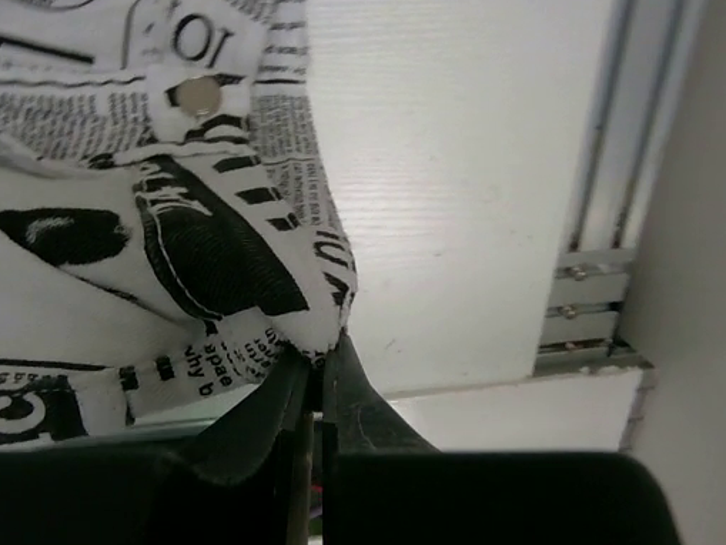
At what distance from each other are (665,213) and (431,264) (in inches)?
5.88

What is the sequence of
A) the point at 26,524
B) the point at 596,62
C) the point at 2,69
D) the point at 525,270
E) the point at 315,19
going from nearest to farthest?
the point at 26,524 < the point at 2,69 < the point at 315,19 < the point at 596,62 < the point at 525,270

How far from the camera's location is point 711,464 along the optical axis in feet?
1.094

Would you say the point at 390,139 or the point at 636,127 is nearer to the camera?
the point at 390,139

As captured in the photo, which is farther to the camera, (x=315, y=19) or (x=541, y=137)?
(x=541, y=137)

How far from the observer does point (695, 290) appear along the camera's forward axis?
33.2cm

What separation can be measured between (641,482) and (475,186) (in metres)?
0.287

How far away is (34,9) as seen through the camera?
0.206 metres

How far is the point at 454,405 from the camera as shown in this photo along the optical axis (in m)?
0.382

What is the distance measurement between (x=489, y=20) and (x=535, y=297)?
0.170m

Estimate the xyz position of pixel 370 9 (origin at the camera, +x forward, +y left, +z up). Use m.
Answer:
(0.253, -0.003, 0.119)

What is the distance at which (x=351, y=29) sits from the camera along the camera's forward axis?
0.256 m

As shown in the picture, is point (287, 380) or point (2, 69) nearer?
point (287, 380)

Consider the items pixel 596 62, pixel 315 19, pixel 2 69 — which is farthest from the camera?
pixel 596 62

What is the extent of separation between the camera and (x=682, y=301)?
1.125 ft

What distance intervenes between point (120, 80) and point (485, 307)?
0.784ft

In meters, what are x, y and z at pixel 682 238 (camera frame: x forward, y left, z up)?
(0.337, -0.188, 0.020)

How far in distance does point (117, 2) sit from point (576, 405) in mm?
375

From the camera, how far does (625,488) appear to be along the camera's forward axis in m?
0.032

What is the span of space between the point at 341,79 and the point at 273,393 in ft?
0.654

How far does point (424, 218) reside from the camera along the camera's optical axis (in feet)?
1.025

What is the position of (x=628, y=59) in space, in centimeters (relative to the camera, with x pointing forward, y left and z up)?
(30.0, -14.0, 11.3)

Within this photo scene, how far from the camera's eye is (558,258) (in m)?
0.357
